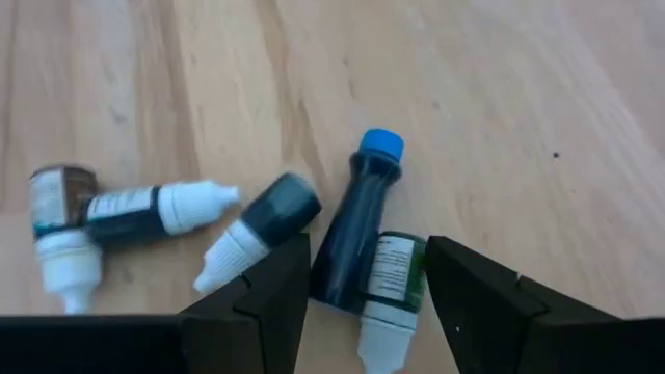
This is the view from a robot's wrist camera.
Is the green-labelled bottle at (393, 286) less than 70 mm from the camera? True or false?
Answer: false
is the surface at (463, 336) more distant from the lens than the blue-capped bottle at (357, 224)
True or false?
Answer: false
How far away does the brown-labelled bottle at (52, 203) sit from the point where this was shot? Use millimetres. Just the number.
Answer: 109
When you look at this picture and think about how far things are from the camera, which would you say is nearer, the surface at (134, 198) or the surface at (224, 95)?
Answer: surface at (134, 198)
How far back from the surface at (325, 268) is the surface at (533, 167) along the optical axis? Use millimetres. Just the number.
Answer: 35
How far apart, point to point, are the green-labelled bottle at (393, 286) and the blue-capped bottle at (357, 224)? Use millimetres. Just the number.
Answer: 21
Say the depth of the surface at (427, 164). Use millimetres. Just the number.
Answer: 136
